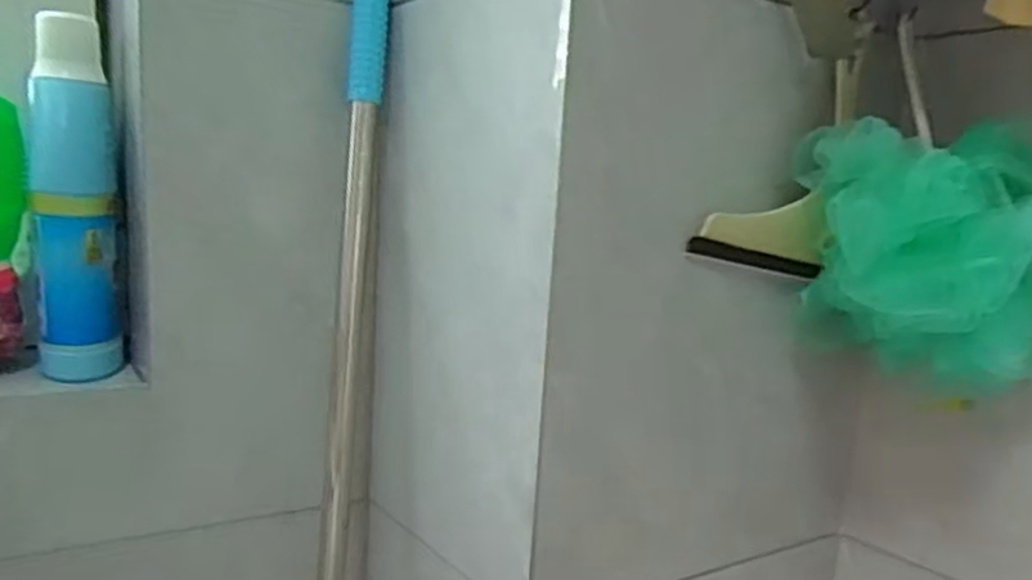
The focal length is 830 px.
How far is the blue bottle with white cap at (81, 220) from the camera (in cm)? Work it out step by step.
Edge pixels: (67, 13), (81, 383)
Physical span ≈ 25.3 cm
Apparent span = sqrt((81 - 67)^2 + (383 - 13)^2) = 370 px
Distance = focal length * physical span / apparent span = 830 * 25.3 / 370 = 56.8 cm
